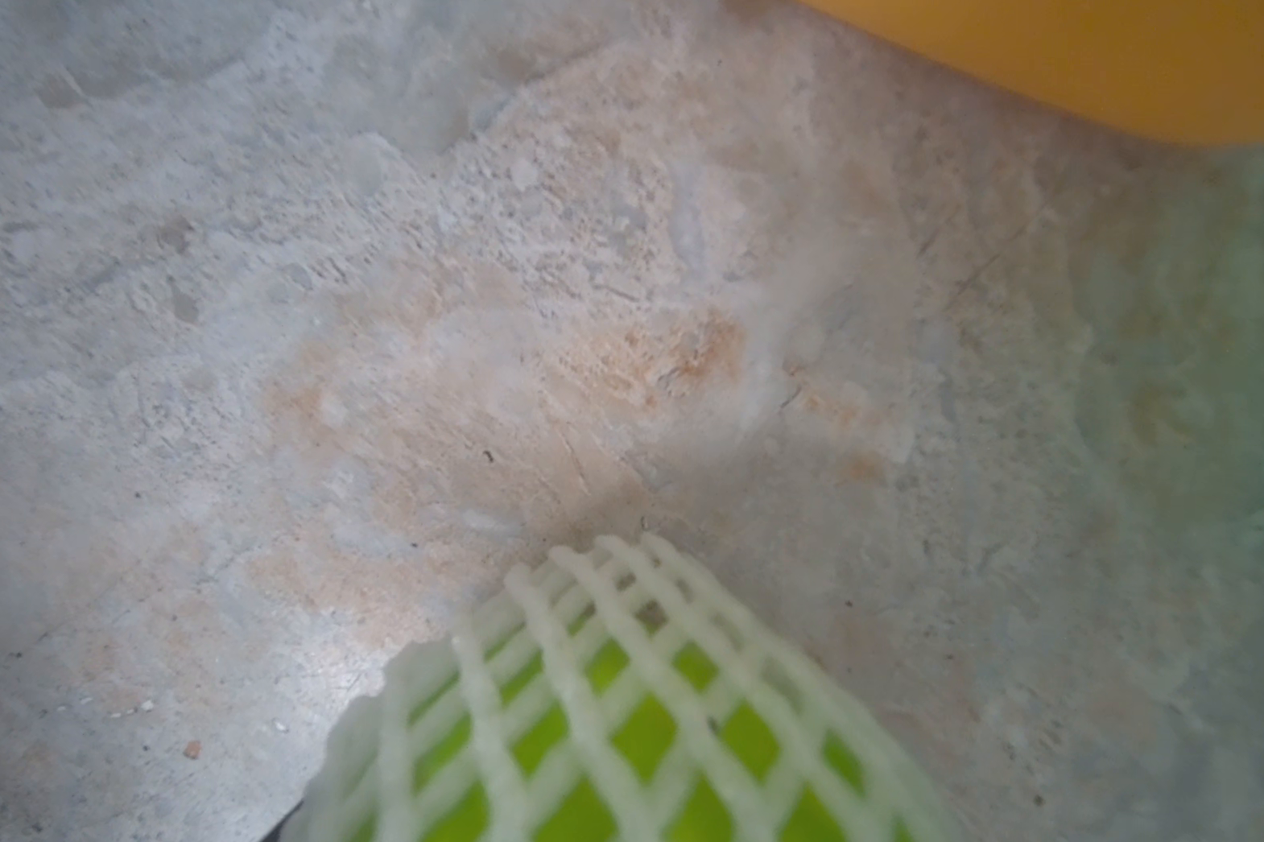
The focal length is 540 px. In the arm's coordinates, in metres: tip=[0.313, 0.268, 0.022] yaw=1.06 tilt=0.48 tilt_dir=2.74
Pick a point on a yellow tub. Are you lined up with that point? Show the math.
Yellow tub: pixel (1179, 47)
Where the gripper would land: (612, 745)
Gap right in the picture ≈ 0.074 m
Gap up in the picture ≈ 0.101 m
Picture right, in the arm's axes = (cos(yaw), sin(yaw)) = (cos(1.06), sin(1.06)) = (0.489, 0.872)
Picture up, in the arm's axes = (-sin(yaw), cos(yaw)) = (-0.872, 0.489)
Move = gap right × picture right + gap up × picture up = 0.074 × (0.489, 0.872) + 0.101 × (-0.872, 0.489) = (-0.052, 0.114) m
Goal = tip + move = (0.313, 0.268) + (-0.052, 0.114) = (0.261, 0.382) m
Distance to move = √((-0.052)² + 0.114²) = 0.125 m
Lined up (within 0.02 m)? 0.125 ≥ 0.02, so no
